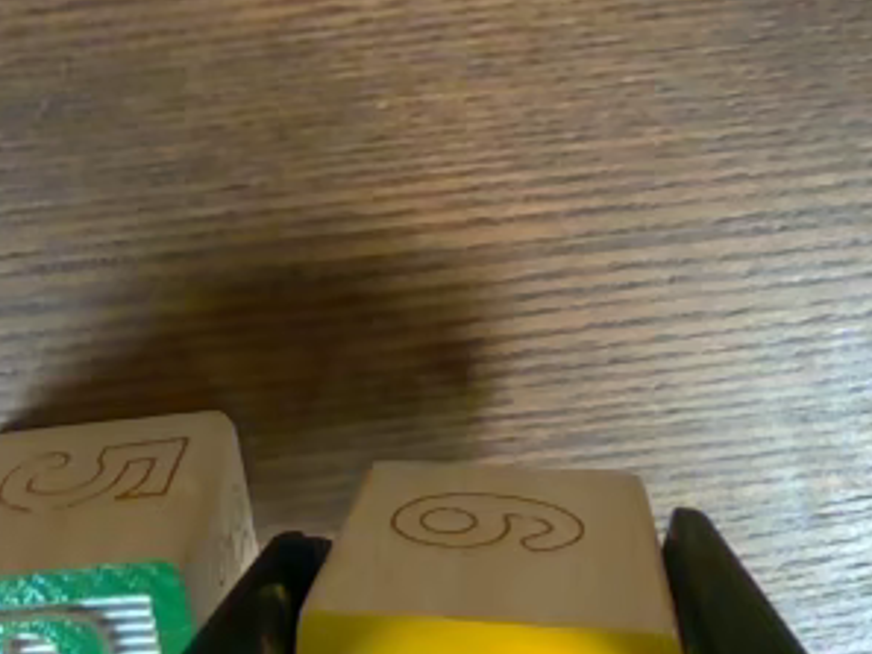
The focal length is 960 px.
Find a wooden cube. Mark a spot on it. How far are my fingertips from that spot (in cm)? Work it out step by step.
Where the fingertips would meet: pixel (458, 585), depth ≈ 9.5 cm
Wooden cube: pixel (488, 646), depth ≈ 7.3 cm
Ahead = object depth - fingertip depth = 7.3 - 9.5 = -2.2 cm
Right of the fingertips ≈ 0.3 cm
Down from the fingertips ≈ -0.3 cm
Straight-line distance = sqrt(ahead^2 + right^2 + down^2) = sqrt((-2.2)^2 + 0.3^2 + (-0.3)^2) = 2.2 cm
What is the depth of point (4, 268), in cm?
11.3
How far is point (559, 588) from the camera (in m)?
0.08
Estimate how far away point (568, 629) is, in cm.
7.3
